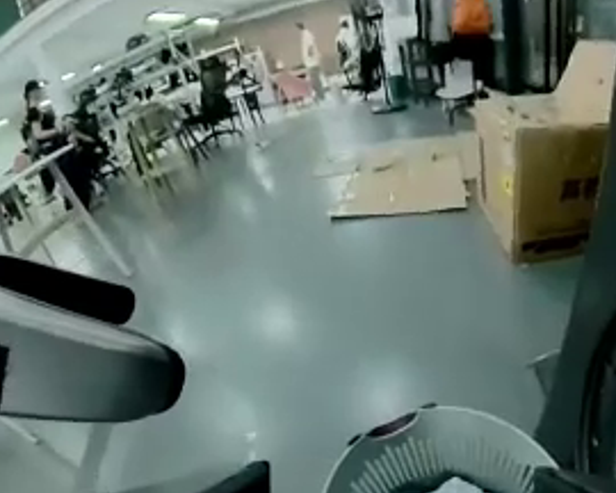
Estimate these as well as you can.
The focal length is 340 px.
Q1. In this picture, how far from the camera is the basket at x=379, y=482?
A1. 47.9 cm

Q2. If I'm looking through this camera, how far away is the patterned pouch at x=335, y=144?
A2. Not in this picture

